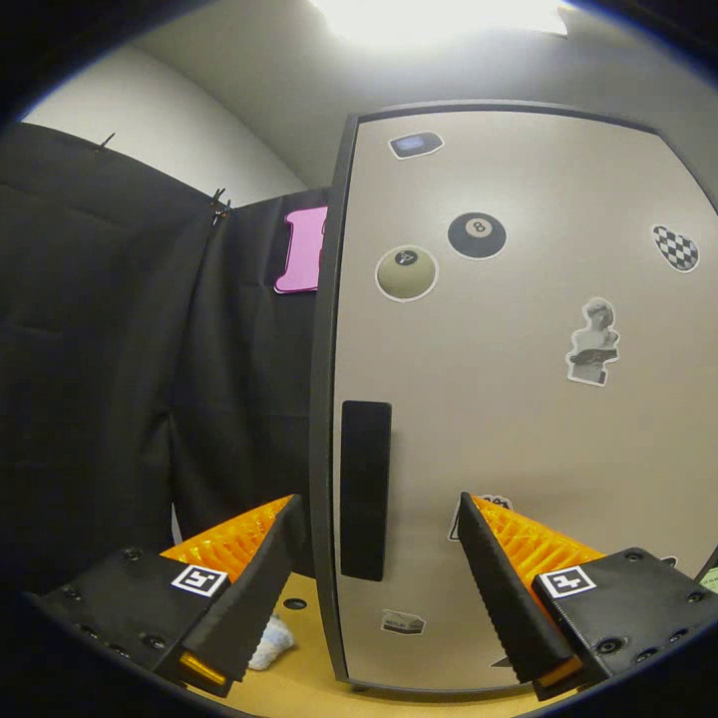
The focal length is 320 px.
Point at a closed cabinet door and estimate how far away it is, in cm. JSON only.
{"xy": [541, 419], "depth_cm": 18.5}
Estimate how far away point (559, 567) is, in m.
0.074
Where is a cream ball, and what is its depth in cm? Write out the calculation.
Pixel: (406, 273)
Opposite edges: (375, 273), (437, 273)
Span in the image = 437 − 375 = 62 px
Physical span ≈ 4.6 cm
Distance = focal length × physical span ÷ span in the image = 320 × 4.6 ÷ 62 = 23.7 cm
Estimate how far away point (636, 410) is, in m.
0.163
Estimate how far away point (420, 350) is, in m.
0.215
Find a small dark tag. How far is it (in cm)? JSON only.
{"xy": [416, 146], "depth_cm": 23.7}
